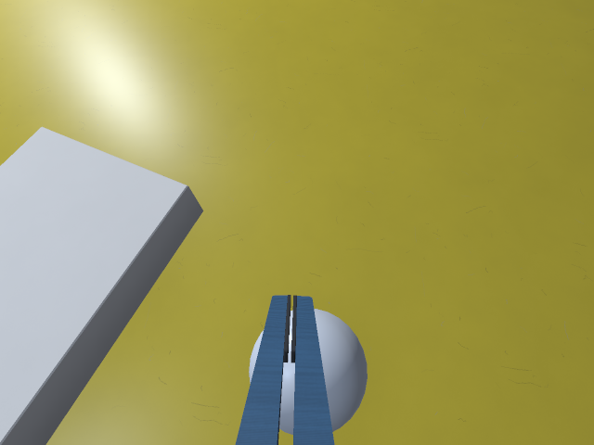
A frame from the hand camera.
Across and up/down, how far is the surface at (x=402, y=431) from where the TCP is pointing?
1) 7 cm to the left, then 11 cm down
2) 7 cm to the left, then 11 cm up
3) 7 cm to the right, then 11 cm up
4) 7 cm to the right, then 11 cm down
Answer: 4) 7 cm to the right, then 11 cm down
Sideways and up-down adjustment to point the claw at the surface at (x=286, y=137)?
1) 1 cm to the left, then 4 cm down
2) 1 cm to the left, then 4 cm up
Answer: 2) 1 cm to the left, then 4 cm up
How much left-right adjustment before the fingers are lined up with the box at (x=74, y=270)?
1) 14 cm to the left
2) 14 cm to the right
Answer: 1) 14 cm to the left
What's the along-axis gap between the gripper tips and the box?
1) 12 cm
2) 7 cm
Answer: 2) 7 cm
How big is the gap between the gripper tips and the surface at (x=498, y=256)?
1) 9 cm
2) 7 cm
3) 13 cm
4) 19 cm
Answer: 4) 19 cm
